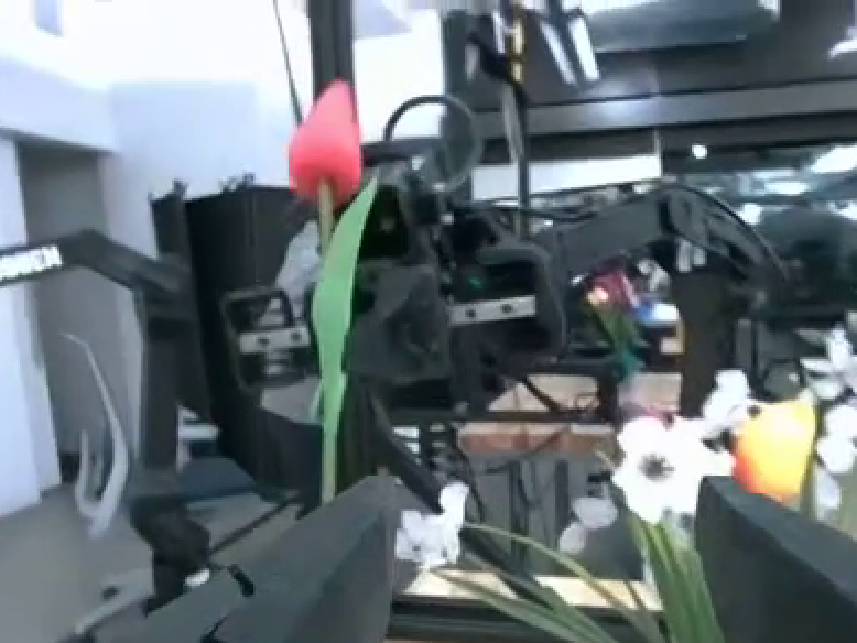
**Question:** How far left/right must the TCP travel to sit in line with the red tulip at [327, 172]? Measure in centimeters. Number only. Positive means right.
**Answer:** -9.5

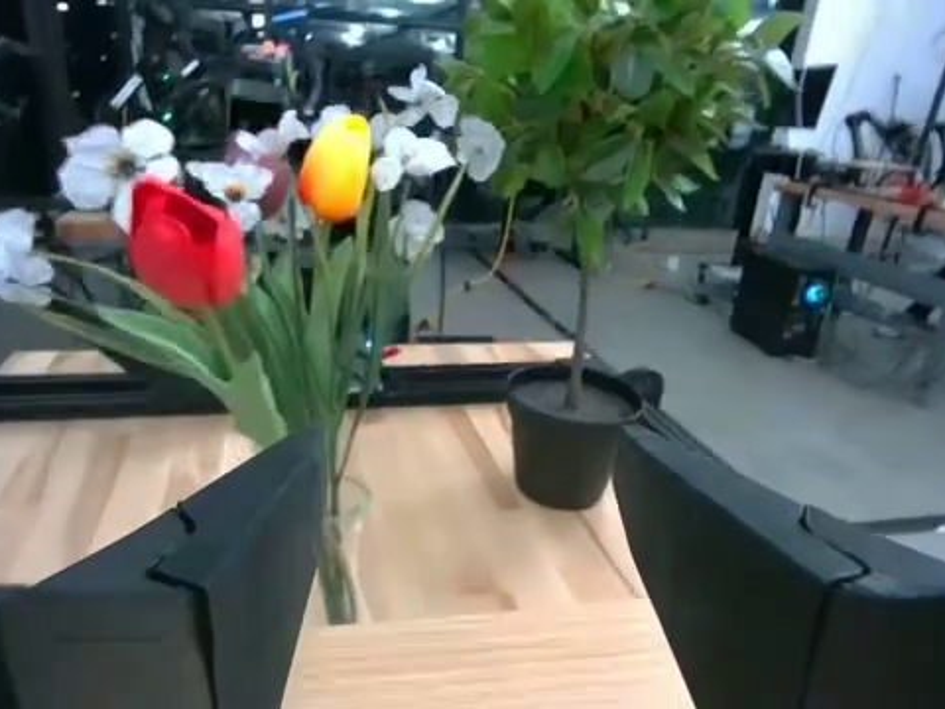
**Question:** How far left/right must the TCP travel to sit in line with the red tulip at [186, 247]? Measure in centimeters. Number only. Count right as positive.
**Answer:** -9.4

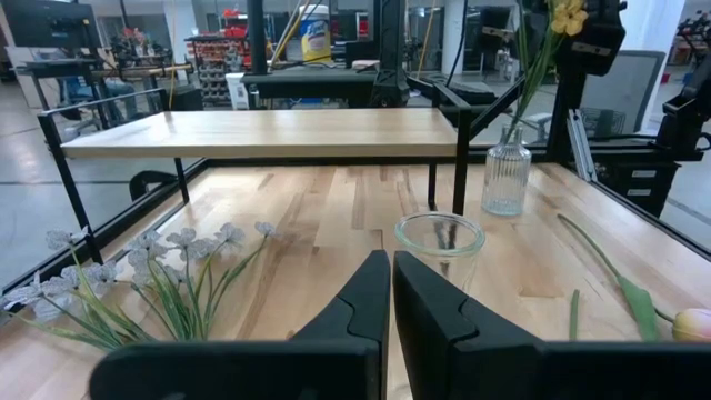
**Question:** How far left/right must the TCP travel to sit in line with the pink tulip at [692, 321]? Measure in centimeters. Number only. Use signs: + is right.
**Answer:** +27.4

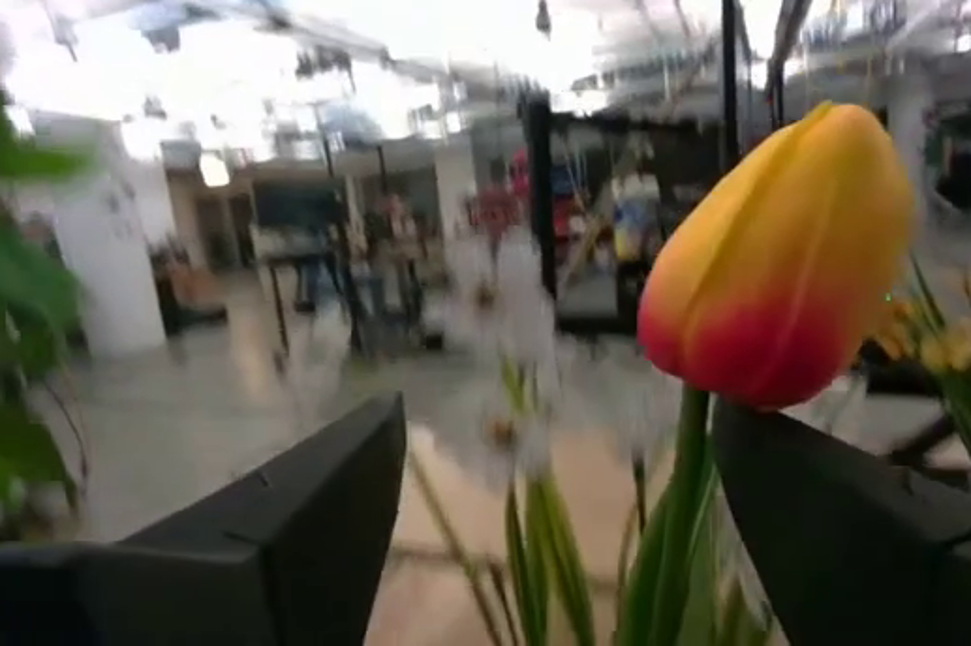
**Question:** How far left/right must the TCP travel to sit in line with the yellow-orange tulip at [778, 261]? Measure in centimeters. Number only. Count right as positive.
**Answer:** +3.1

